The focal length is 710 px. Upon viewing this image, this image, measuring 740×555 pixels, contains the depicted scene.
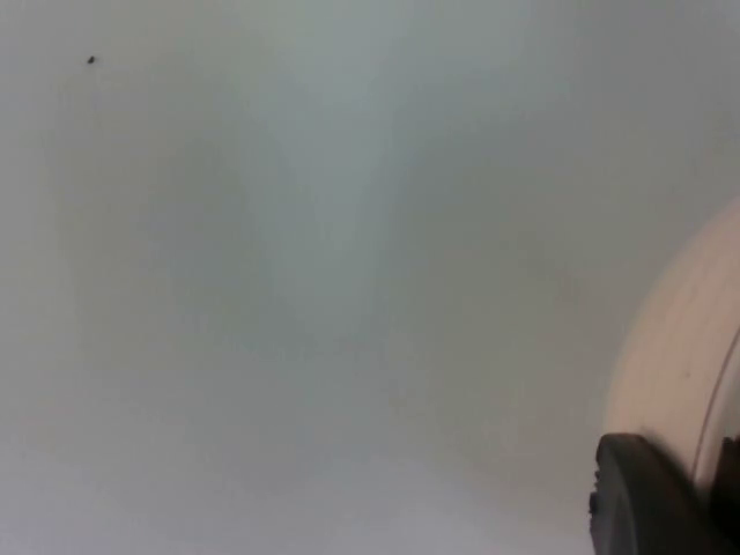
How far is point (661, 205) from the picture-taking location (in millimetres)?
227

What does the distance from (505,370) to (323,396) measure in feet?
0.186

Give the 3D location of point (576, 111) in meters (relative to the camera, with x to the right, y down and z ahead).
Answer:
(0.063, -0.056, 0.224)

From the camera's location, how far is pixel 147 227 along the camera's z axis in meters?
0.208

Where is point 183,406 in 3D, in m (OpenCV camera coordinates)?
(-0.056, 0.034, 0.209)

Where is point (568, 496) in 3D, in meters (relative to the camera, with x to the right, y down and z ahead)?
(0.060, 0.064, 0.223)

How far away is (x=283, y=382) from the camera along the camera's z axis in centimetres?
21.3

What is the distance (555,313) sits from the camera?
220mm

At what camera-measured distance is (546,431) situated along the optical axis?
222 millimetres

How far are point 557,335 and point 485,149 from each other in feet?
0.203

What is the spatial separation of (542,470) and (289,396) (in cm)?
8.2

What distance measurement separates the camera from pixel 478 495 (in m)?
0.220

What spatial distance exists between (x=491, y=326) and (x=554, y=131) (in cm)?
6.4

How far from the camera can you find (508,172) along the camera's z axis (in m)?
0.221

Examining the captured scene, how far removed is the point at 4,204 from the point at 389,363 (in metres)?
0.120

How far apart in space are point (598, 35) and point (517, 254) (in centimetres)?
7.4

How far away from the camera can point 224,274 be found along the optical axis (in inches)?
8.29

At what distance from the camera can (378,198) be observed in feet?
0.709
